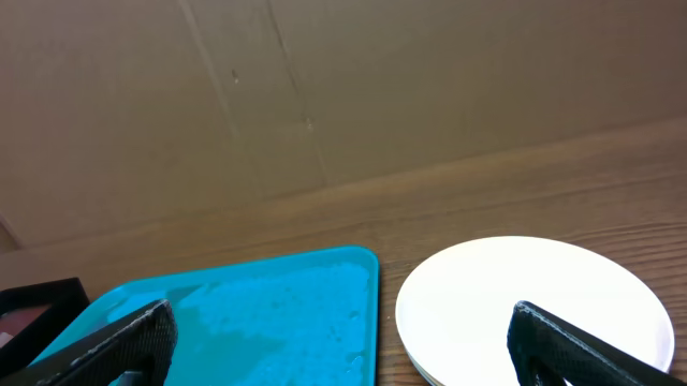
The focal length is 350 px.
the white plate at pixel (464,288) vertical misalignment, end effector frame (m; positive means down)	0.147
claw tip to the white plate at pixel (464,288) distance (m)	0.265
